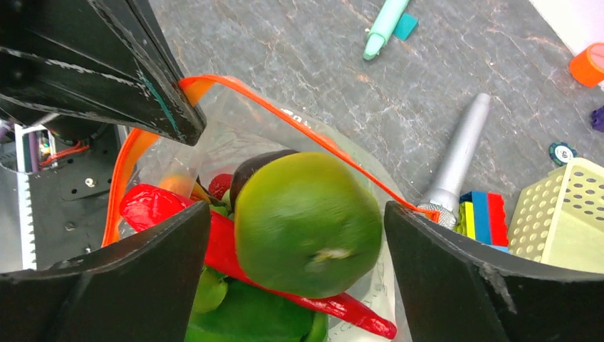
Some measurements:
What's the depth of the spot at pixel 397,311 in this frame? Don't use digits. Thirty-five centimetres
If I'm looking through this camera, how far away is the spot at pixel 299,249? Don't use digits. Thirteen centimetres
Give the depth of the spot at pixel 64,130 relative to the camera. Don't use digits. Thirty-four centimetres
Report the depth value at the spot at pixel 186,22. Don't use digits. Forty-seven centimetres
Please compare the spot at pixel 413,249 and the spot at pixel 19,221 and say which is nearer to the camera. The spot at pixel 413,249
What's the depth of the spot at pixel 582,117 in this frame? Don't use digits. Forty-seven centimetres
